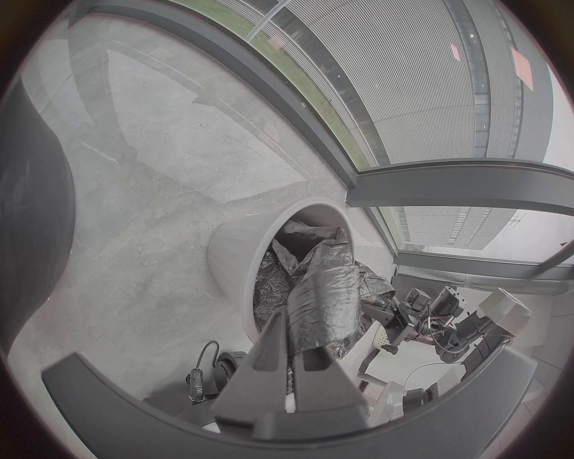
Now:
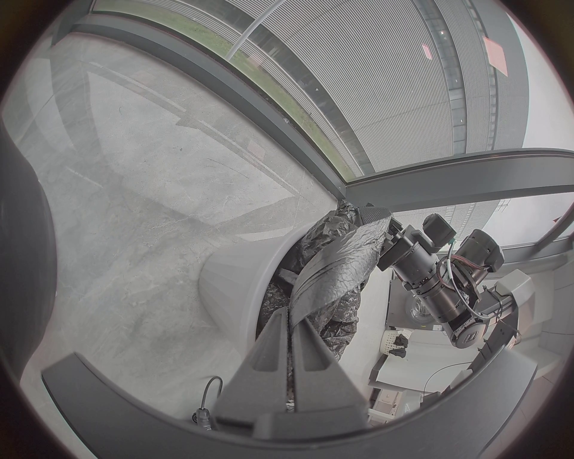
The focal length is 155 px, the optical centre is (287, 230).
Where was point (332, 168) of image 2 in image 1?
[345, 156]
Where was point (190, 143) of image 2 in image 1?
[210, 120]
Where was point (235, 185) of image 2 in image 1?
[249, 162]
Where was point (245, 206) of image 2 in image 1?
[257, 182]
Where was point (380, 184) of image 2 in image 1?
[391, 177]
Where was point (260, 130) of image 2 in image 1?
[277, 112]
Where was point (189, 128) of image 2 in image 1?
[209, 105]
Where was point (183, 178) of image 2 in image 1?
[201, 151]
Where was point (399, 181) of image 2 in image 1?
[410, 175]
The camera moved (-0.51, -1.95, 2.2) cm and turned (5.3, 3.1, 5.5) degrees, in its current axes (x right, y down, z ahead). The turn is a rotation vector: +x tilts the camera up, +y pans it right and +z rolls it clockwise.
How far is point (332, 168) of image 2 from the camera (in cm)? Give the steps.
Same point in image 1: (345, 156)
Lens distortion: too large to triangulate
Depth by eye ~ 63.7 cm
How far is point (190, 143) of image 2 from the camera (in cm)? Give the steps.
Same point in image 1: (210, 120)
Lens distortion: too large to triangulate
Depth by eye ~ 27.7 cm
